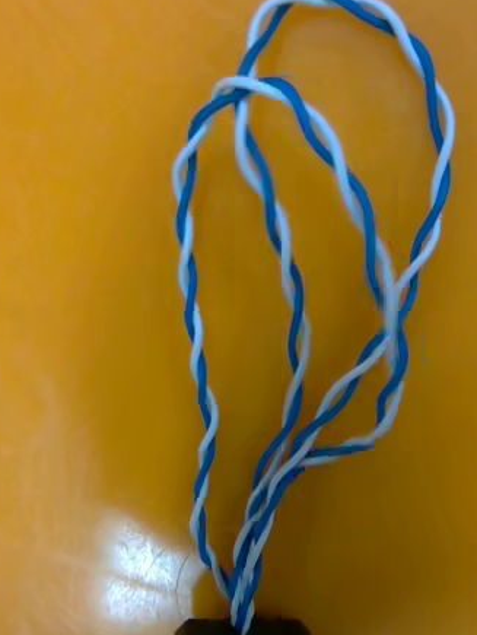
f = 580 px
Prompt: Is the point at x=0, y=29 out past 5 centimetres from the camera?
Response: Yes.

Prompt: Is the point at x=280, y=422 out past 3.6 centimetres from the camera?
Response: Yes.

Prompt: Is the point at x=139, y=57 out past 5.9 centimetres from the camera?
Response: Yes.

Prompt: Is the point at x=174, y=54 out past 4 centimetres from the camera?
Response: Yes.

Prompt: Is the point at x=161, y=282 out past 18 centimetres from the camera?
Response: No.

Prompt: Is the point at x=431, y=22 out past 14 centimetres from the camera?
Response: No.

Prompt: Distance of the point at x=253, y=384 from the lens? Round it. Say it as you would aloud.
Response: Nine centimetres.

